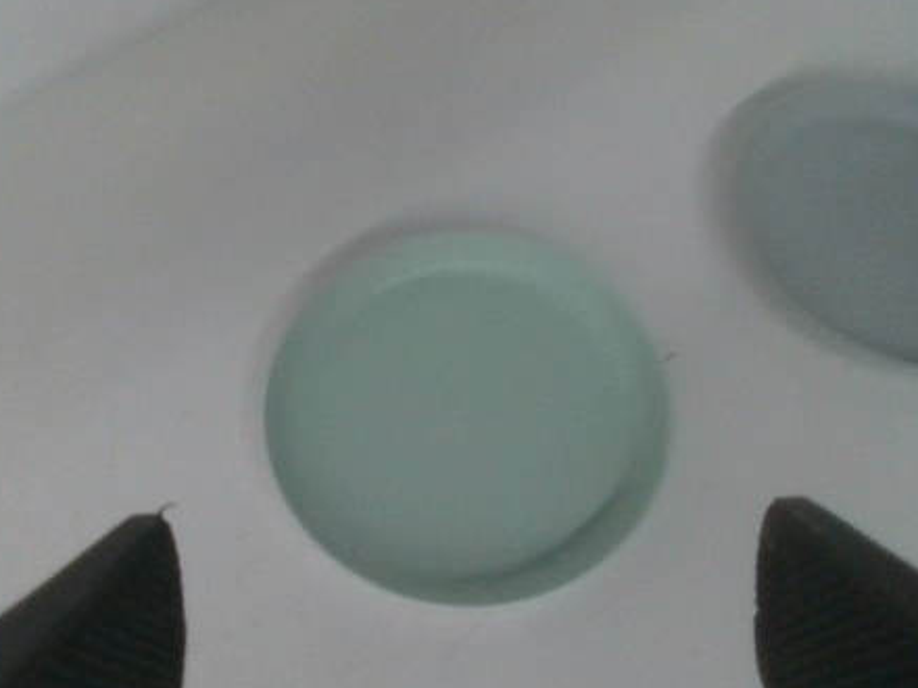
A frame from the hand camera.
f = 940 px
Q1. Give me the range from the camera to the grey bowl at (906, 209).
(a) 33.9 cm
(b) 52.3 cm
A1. b

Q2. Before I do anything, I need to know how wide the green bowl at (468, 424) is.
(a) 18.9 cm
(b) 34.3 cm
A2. a

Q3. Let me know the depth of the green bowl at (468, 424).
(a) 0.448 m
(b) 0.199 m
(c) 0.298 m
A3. a

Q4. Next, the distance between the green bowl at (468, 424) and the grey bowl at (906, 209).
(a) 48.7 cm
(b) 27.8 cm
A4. b

